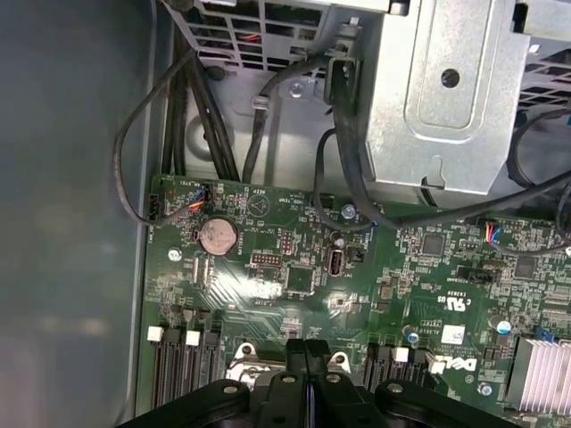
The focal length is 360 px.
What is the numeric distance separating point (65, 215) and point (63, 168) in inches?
0.63

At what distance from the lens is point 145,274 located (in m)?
0.202

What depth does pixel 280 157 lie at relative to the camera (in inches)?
8.28

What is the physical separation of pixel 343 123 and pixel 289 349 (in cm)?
9.0

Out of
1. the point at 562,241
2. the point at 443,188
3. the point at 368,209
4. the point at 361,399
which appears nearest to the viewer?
the point at 361,399

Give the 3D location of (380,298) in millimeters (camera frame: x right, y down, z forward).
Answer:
(57, 47, 209)

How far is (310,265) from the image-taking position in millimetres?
205

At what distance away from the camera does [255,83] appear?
0.206 m

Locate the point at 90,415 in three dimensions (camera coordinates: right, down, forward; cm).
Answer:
(-8.8, 8.9, 15.8)

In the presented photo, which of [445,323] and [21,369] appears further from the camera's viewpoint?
[445,323]

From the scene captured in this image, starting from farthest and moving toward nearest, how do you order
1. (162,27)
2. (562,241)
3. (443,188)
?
(562,241) → (162,27) → (443,188)

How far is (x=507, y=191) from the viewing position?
0.707ft

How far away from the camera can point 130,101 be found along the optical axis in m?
0.162

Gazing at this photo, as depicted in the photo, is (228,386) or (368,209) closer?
(228,386)

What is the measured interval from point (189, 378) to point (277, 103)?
17.0cm

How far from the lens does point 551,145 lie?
213 mm

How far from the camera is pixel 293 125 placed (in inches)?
8.18

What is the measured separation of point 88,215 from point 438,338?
0.657 ft

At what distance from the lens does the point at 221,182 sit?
19.7 cm

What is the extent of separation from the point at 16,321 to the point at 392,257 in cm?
17.5

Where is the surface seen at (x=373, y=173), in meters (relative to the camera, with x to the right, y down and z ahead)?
(0.029, -0.015, 0.116)

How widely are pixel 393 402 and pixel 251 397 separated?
43 millimetres
